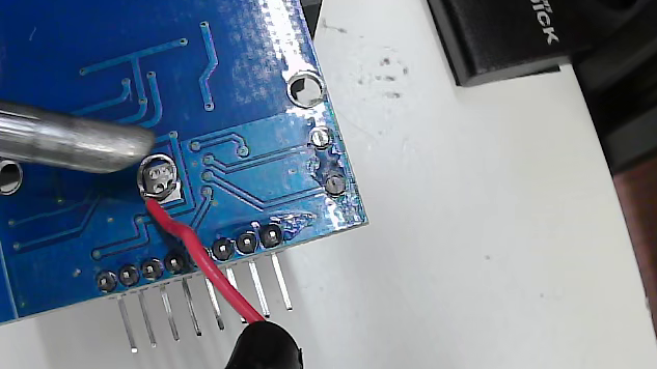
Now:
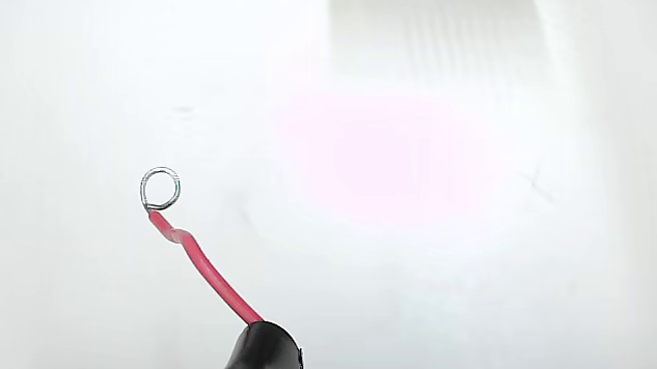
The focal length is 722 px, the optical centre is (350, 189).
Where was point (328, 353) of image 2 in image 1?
out of view
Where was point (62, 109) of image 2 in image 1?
out of view
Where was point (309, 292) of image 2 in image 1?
out of view
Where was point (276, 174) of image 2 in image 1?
out of view
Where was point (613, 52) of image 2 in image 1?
[426, 283]
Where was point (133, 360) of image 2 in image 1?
out of view
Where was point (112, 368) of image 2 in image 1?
out of view
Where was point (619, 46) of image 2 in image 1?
[434, 268]
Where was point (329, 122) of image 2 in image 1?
out of view
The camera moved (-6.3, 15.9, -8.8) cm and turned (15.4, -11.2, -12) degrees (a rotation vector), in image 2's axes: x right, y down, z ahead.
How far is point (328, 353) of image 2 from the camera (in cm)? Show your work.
Match in image 1: out of view, so can't triangulate
Estimated depth: about 23.1 cm
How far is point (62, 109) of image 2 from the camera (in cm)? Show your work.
Match in image 1: out of view, so can't triangulate
Estimated depth: about 26.6 cm
